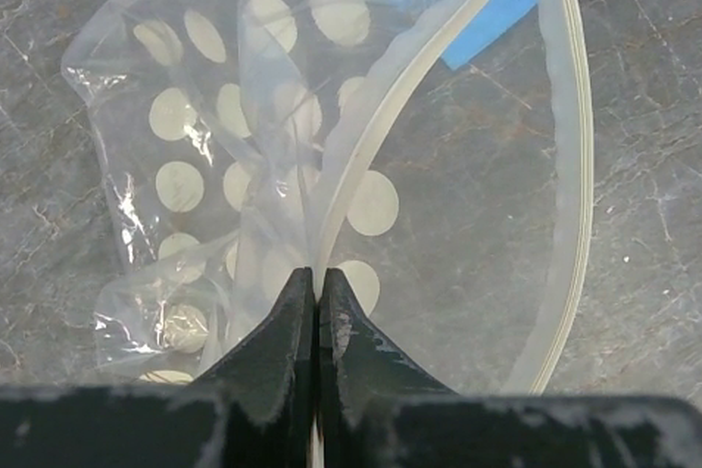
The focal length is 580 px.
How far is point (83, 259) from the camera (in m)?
0.342
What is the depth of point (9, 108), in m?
0.341
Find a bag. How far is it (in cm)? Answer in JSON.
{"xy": [215, 103], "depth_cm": 32.6}
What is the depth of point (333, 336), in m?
0.099
